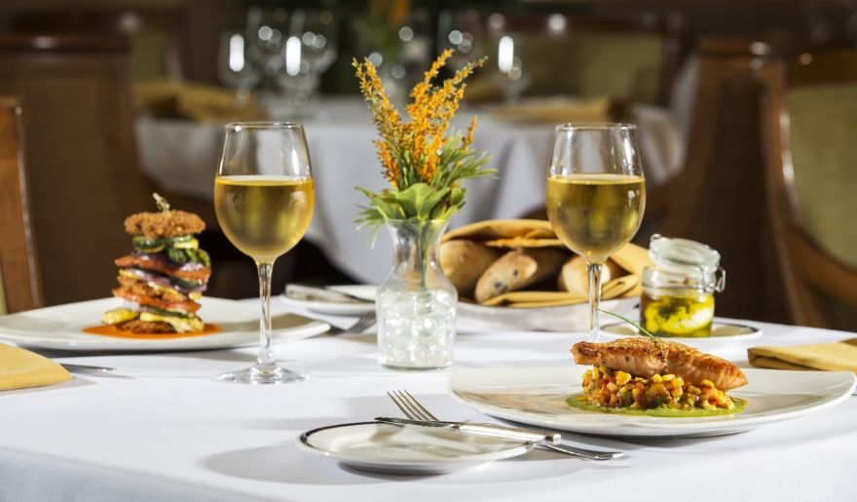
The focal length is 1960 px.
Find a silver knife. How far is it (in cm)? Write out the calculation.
Pixel: (480, 430)
Edges: (375, 418), (560, 438)
Span in the image = sqrt((560 - 375)**2 + (438 - 418)**2) = 186 px
Actual span ~ 12.1 cm
Depth = focal length * actual span / span in the image = 1960 * 12.1 / 186 = 127.5 cm
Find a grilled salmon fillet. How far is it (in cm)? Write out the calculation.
Pixel: (659, 360)
Edges: (572, 348), (743, 373)
Span in the image = sqrt((743 - 572)**2 + (373 - 348)**2) = 173 px
Actual span ~ 12.0 cm
Depth = focal length * actual span / span in the image = 1960 * 12.0 / 173 = 136.0 cm
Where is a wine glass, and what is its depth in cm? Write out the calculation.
Pixel: (265, 213)
Edges: (263, 122), (265, 383)
Span in the image = sqrt((265 - 263)**2 + (383 - 122)**2) = 261 px
Actual span ~ 20.4 cm
Depth = focal length * actual span / span in the image = 1960 * 20.4 / 261 = 153.2 cm
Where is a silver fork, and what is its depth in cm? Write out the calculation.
Pixel: (424, 413)
Edges: (387, 394), (620, 456)
Span in the image = sqrt((620 - 387)**2 + (456 - 394)**2) = 241 px
Actual span ~ 17.3 cm
Depth = focal length * actual span / span in the image = 1960 * 17.3 / 241 = 140.7 cm
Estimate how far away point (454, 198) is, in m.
1.567
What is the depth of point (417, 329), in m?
1.575
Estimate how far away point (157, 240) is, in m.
1.644
